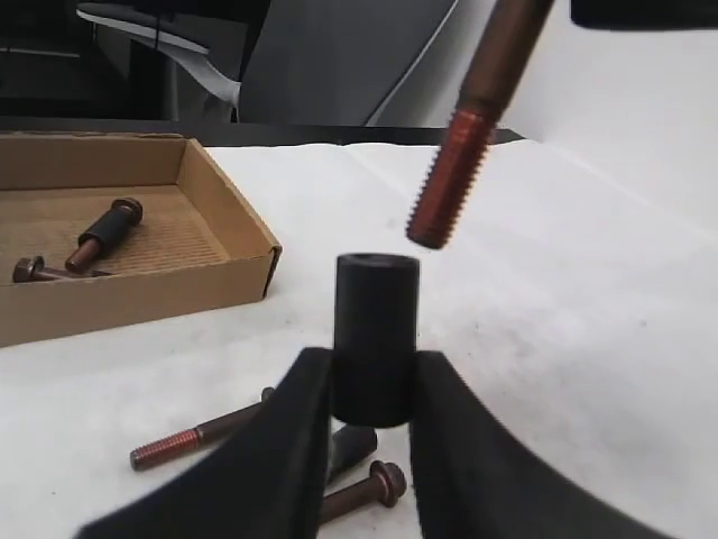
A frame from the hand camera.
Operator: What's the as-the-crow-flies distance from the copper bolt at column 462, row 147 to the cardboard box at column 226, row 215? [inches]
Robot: 12.0 in
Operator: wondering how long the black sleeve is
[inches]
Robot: 1.4 in
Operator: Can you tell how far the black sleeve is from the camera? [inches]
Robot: 4.4 in
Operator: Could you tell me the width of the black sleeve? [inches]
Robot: 0.7 in
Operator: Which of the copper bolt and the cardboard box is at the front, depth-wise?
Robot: the copper bolt
